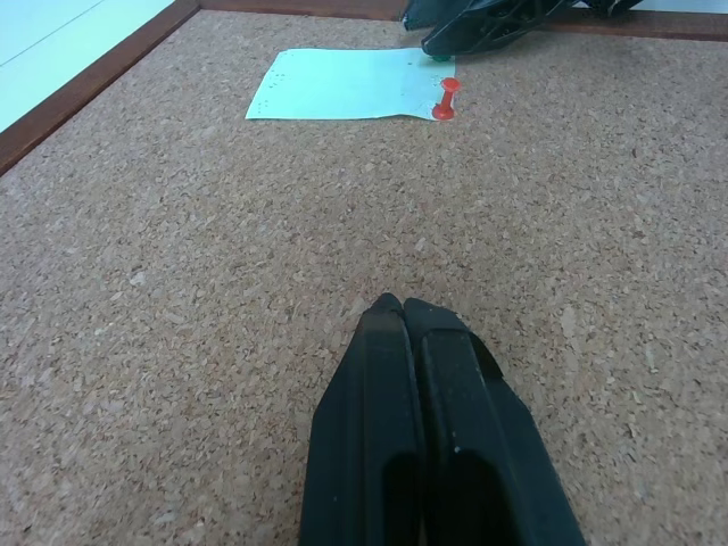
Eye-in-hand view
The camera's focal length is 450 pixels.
Q: What's the camera's distance to pixel [183, 353] in millimetres?
A: 105 mm.
Q: Can you tell how far pixel [487, 166] is from the camera in millimetres?
A: 137 mm.
Q: In this picture, how far from the camera is pixel [347, 271] in millimetres?
A: 116 mm.
Q: What depth would a depth sensor at the camera report for pixel [395, 121] in millimetres?
A: 154 mm.
